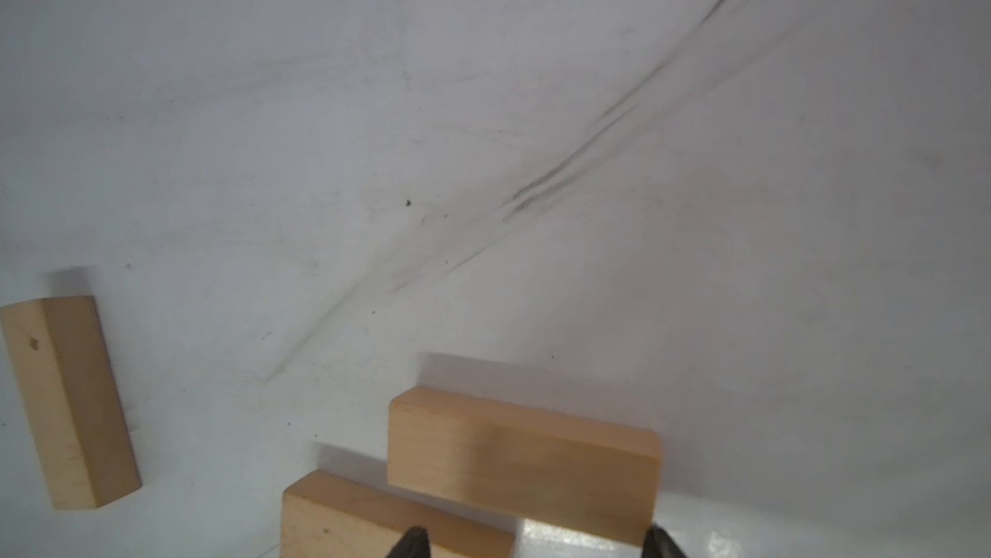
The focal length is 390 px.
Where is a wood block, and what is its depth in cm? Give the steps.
Position in the image: (564, 470)
Edges: (388, 439), (657, 490)
Span in pixels = sqrt((657 - 388)**2 + (490 - 439)**2) = 274 px
True span ~ 7.5 cm
Distance from the camera = focal length * true span / span in pixels = 390 * 7.5 / 274 = 10.7 cm
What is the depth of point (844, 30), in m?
0.087
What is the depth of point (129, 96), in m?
0.133
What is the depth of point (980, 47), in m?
0.083
